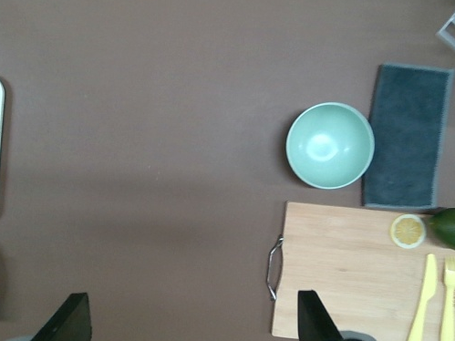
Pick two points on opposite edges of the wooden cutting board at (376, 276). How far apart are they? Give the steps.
Physical size ≈ 21.5 cm
Opposite edges: (370, 335), (384, 211)
Size in the image = √((384 - 370)² + (335 - 211)²) = 125 px
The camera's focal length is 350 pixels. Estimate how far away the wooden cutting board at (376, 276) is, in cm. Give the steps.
Distance = focal length × physical size / size in the image = 350 × 21.5 / 125 = 60.2 cm
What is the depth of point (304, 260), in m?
0.60
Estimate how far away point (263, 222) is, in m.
0.61
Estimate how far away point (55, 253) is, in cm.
62.2
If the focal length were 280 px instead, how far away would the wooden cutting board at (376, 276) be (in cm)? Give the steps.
Distance = focal length × physical size / size in the image = 280 × 21.5 / 125 = 48.2 cm
